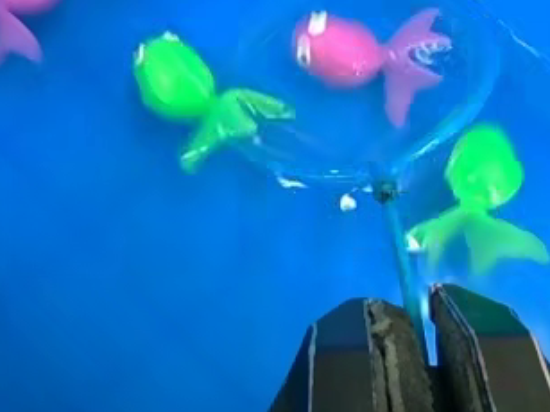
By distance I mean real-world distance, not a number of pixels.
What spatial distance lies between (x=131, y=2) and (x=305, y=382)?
13.9 centimetres

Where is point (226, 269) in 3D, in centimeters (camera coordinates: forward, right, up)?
(15.6, -1.0, -1.4)

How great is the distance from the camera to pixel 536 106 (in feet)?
0.56

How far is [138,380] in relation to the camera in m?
0.14

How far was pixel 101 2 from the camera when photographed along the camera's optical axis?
18.4cm

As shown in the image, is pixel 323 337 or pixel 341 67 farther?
pixel 341 67

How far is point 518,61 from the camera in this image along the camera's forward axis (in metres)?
0.17

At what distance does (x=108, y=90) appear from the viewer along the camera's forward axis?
6.85 inches

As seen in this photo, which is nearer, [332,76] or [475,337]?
[475,337]

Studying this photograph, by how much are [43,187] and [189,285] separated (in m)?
0.04

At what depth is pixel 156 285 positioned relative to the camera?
155 millimetres

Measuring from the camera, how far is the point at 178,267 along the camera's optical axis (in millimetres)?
156

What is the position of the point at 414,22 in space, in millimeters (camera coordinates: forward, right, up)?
(179, 36, 47)

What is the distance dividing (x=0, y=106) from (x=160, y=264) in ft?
0.18

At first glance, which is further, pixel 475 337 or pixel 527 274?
pixel 527 274

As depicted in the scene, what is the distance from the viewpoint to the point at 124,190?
0.538 feet

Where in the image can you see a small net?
[398,253]

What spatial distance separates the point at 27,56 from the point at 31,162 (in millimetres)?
28
